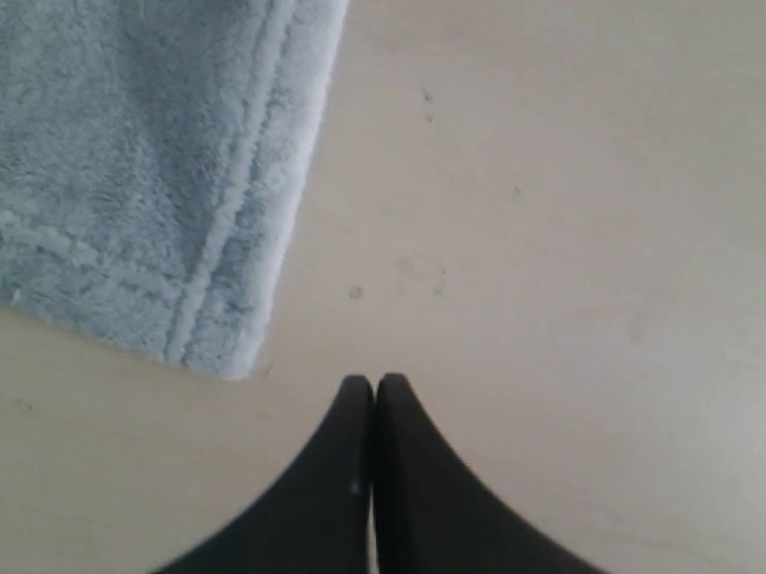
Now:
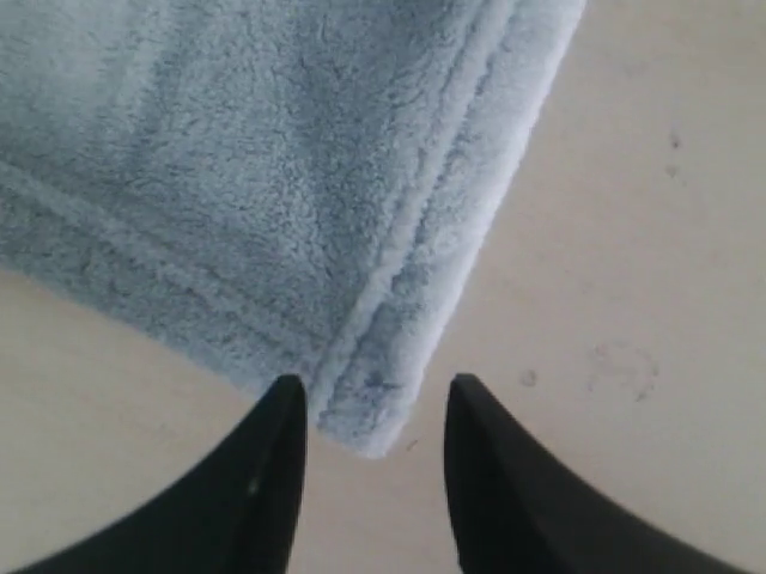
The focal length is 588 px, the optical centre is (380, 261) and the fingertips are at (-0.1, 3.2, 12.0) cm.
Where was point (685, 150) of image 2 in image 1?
[436, 104]
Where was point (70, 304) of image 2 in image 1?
out of view
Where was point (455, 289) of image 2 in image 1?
[288, 218]
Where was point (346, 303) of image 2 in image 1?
[196, 242]
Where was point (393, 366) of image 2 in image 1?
[246, 291]
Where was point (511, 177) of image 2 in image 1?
[318, 124]
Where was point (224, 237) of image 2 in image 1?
[69, 196]
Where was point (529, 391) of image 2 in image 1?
[357, 302]
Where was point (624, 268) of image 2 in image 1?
[410, 193]
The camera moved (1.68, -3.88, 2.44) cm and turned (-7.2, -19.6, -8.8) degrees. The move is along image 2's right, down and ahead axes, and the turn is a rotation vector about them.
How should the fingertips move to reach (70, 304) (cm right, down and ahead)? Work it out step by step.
Same point in image 1: out of view, so can't triangulate
Depth by eye ≈ 14.8 cm
Right of the camera = (x - centre x) · depth / focal length = (70 - 380) · 14.8 / 588 = -7.8 cm
Down from the camera = (y - centre y) · depth / focal length = (304 - 261) · 14.8 / 588 = 1.1 cm
Offset = (right, down, depth) - fingertips = (-7.8, 1.1, 14.8) - (-0.1, 3.2, 12.0) = (-7.7, -2.1, 2.8) cm
Between the fingers? no
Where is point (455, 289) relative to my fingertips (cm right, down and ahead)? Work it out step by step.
Same point in image 1: (288, 218)
Lens distortion: small
Without the rotation = (288, 218) rotated by (7.2, 19.6, 8.8) degrees = (505, 143)
Shift in y = 143 - 289 = -146 px
Pixels from centre = 143 - 261 = -118 px
Depth = (focal length · move down - pixels from centre · move ahead) / shift = (588 · (-3.88) - (-118) · 2.44) / (-146) = (-2281.44 - (-287.92)) / (-146) = -1993.52 / (-146) = 13.7 cm
Right of the camera = (x - centre x) · depth / focal length = (455 - 380) · 13.7 / 588 = 1.7 cm
Down from the camera = (y - centre y) · depth / focal length = (289 - 261) · 13.7 / 588 = 0.7 cm
Offset = (right, down, depth) - fingertips = (1.7, 0.7, 13.7) - (-0.1, 3.2, 12.0) = (1.8, -2.5, 1.7) cm
Between the fingers? no
